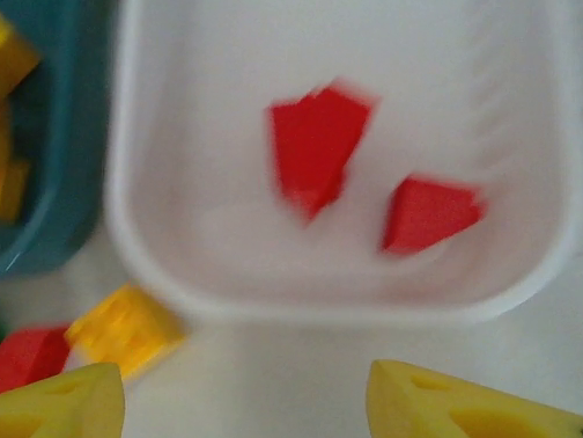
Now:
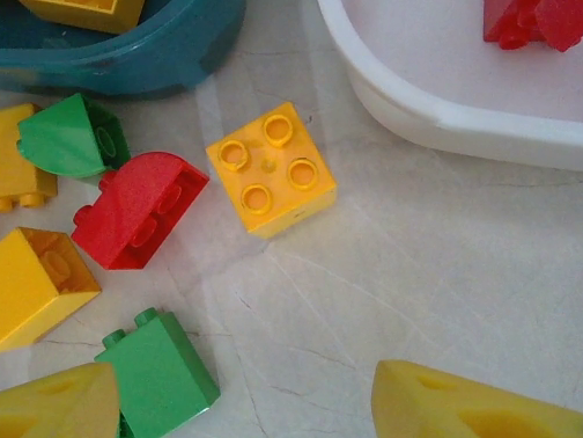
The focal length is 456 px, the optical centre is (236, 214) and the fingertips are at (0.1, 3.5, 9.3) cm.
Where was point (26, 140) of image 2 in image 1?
out of view
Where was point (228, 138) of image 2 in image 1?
[84, 316]
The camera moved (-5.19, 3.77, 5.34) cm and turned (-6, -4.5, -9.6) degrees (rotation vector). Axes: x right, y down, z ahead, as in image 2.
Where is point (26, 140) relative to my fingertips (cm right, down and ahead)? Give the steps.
Match in image 1: out of view, so can't triangulate
Estimated depth ≈ 17.1 cm
Right of the camera = (x - centre x) × depth / focal length = (26 - 236) × 17.1 / 456 = -7.9 cm
Down from the camera = (y - centre y) × depth / focal length = (140 - 214) × 17.1 / 456 = -2.8 cm
Offset = (right, down, depth) - fingertips = (-7.9, -2.8, 17.1) - (0.1, 3.5, 9.3) = (-8.0, -6.3, 7.8) cm
Between the fingers? no
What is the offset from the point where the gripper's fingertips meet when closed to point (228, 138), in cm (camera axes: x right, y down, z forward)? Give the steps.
Match in image 1: (84, 316)
Lens distortion: small
Without the rotation = (84, 316) rotated by (6, 4.5, 9.6) degrees = (114, 243)
Shift in x = 114 - 228 = -114 px
Pixels from centre = 114 - 236 = -122 px
Depth = (focal length × move right - pixels from centre × move ahead) / shift = (456 × (-5.19) - (-122) × 5.34) / (-114) = (-2366.64 - (-651.48)) / (-114) = -1715.16 / (-114) = 15.0 cm
Right of the camera = (x - centre x) × depth / focal length = (228 - 236) × 15.0 / 456 = -0.3 cm
Down from the camera = (y - centre y) × depth / focal length = (138 - 214) × 15.0 / 456 = -2.5 cm
Offset = (right, down, depth) - fingertips = (-0.3, -2.5, 15.0) - (0.1, 3.5, 9.3) = (-0.4, -6.0, 5.7) cm
Between the fingers? no
